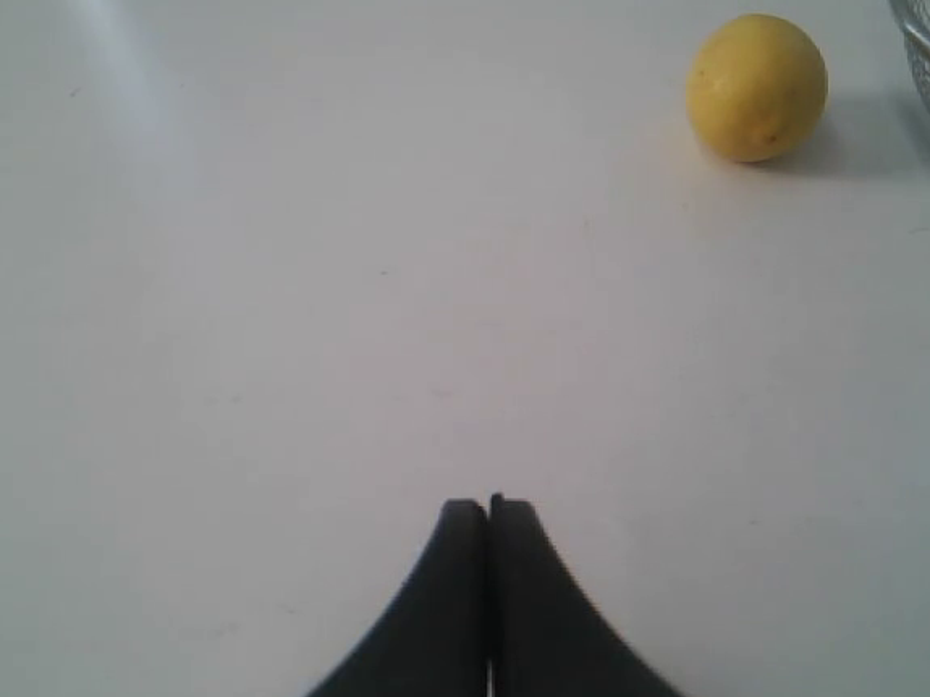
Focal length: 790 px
Q1. What's the planar correction from the current tool axis to the lemon at (756, 84)?
A1. Right by 10.8 cm, up by 5.7 cm.

Q2. What is the remaining forward travel for the fingers to reach the lemon at (756, 84)?
A2. Around 23.0 cm.

